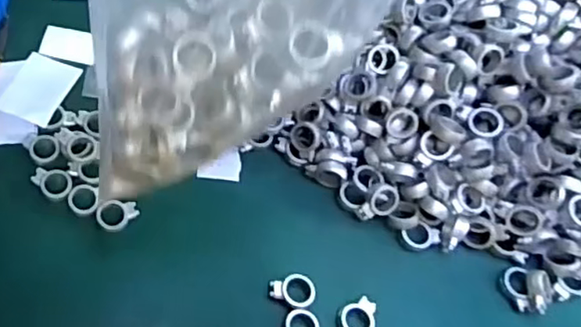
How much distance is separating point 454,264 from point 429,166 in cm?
8.3

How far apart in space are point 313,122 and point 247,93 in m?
0.19

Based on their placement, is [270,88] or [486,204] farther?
[486,204]

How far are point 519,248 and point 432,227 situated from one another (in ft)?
0.22

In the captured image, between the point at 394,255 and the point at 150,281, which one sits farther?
the point at 394,255

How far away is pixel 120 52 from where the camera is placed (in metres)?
0.34

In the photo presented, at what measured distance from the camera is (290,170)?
0.55m

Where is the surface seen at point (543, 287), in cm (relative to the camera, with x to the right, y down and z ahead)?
(18.8, 9.5, 53.8)

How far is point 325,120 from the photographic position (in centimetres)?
54.6

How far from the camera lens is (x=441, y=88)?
0.53 metres

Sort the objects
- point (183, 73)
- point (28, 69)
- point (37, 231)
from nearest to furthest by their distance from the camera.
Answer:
point (183, 73), point (37, 231), point (28, 69)

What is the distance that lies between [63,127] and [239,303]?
208 mm

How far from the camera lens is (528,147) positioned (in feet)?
1.76

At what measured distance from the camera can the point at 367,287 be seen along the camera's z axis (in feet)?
1.68

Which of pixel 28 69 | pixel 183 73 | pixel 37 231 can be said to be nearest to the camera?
pixel 183 73

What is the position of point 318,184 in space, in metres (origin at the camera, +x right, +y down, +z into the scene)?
(0.020, 0.017, 0.548)

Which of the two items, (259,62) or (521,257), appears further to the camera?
(521,257)

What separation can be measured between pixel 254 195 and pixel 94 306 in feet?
0.53

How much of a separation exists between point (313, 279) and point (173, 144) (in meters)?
0.20

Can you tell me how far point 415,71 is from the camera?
0.54 m

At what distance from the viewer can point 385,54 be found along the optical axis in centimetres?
55.5

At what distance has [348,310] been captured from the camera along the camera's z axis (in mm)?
497

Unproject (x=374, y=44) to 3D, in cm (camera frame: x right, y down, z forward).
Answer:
(6.9, -10.5, 56.2)
